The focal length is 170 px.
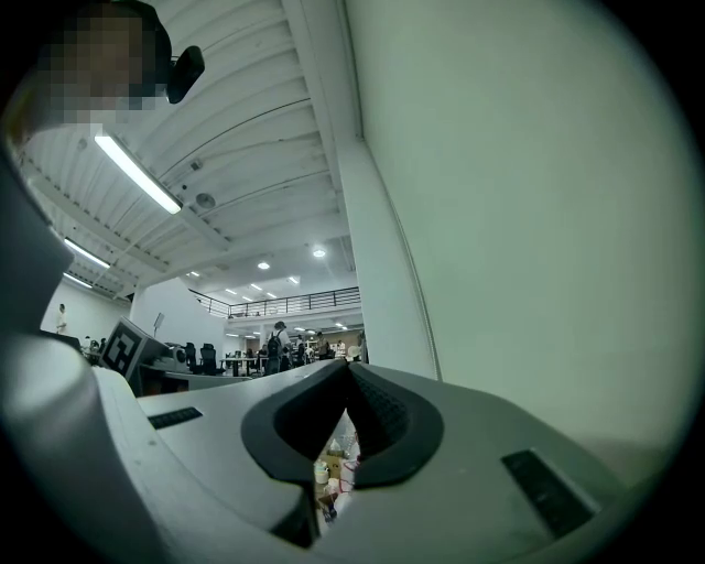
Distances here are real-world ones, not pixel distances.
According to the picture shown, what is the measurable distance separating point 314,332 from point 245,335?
2.070m

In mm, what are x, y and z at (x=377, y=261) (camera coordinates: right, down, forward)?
(102, -71, 585)

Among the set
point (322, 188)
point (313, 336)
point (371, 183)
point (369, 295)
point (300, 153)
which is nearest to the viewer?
point (369, 295)

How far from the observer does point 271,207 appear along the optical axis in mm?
1680

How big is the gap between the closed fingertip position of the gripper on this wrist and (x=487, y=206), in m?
0.272

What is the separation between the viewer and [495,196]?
16.4 centimetres

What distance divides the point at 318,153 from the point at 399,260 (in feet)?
4.210

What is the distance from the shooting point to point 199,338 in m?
3.348

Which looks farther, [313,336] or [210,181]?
[313,336]

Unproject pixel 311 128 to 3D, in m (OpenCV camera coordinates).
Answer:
(-0.288, -1.179, 0.992)

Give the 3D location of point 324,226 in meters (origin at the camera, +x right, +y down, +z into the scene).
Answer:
(-0.294, -0.669, 1.944)

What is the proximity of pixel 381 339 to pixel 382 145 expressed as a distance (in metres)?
0.762

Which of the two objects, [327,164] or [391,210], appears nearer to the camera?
[391,210]

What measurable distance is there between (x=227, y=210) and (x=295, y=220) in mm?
825

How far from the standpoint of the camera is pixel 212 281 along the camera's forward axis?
3.523 m

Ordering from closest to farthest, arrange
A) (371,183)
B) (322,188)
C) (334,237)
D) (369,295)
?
(369,295) < (371,183) < (322,188) < (334,237)

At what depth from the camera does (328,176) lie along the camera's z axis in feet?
4.745

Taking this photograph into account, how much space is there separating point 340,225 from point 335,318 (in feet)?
7.823

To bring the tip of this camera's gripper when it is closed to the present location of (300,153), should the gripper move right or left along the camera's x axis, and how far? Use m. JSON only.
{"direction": "left", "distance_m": 0.405}

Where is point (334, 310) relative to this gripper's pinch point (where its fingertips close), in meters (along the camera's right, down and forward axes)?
(-0.323, 0.608, 3.664)

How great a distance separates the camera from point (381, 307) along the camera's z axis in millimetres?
525

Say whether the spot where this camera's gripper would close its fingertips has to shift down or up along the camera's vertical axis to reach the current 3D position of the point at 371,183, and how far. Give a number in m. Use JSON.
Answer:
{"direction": "up", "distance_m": 0.531}

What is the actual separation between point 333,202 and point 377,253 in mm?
1426

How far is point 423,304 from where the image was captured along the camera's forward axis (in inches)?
19.96

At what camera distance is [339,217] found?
1935mm

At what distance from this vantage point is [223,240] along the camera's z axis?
1965 mm

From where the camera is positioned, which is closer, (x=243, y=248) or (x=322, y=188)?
(x=322, y=188)
